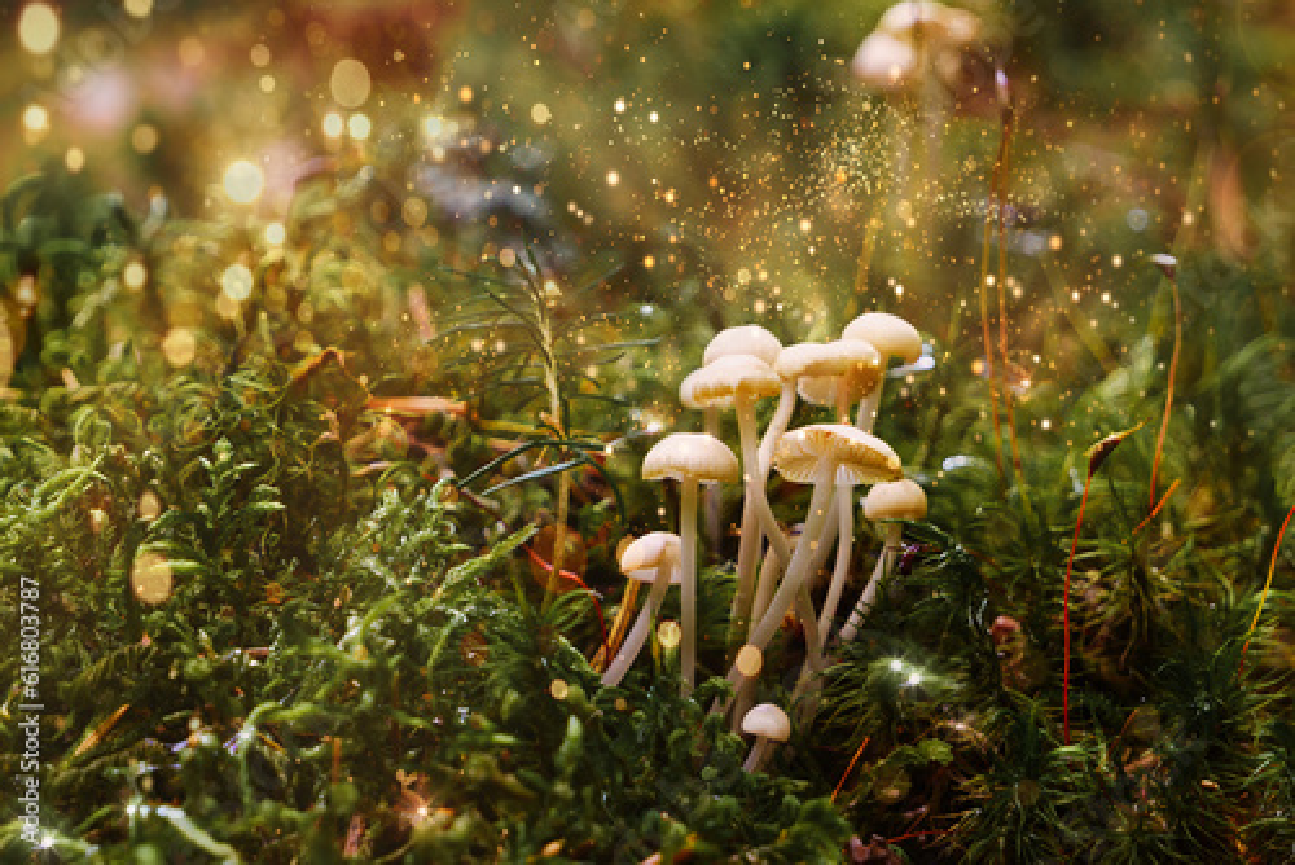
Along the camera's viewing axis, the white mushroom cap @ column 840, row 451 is 9 cm out.
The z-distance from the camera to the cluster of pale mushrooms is 10 cm.
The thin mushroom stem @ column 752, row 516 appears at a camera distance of 10 cm.
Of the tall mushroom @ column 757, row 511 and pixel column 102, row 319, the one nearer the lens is the tall mushroom @ column 757, row 511.
